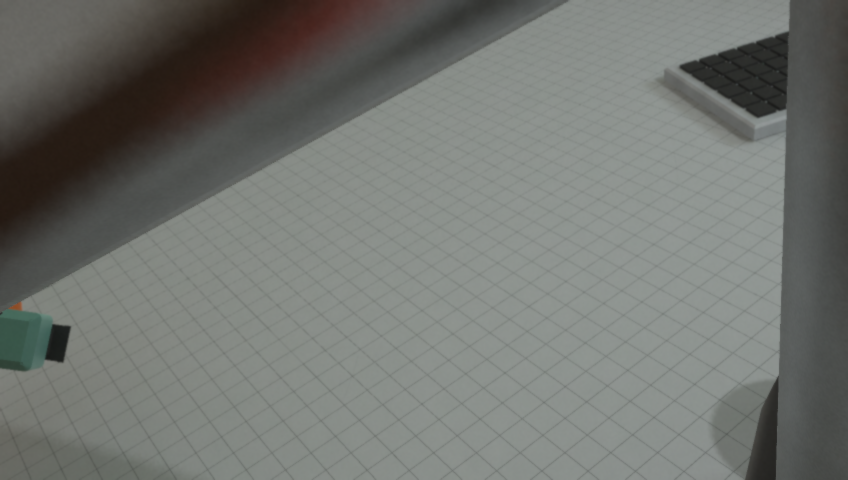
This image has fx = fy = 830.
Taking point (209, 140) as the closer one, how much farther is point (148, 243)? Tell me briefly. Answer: Estimated 52.6 cm.
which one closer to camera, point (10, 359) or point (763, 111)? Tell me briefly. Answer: Point (10, 359) is nearer.
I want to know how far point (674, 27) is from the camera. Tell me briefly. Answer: Looks like 82.6 cm.
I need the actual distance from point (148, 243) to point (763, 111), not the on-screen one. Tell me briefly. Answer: About 49.6 cm, straight-line.
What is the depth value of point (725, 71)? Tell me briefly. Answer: Roughly 69.8 cm from the viewpoint.
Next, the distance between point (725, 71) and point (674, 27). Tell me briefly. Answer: I'd say 14.6 cm.
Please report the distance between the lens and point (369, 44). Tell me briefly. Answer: The camera is 13.0 cm from point (369, 44).
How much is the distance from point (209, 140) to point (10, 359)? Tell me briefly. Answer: Approximately 28.4 cm.
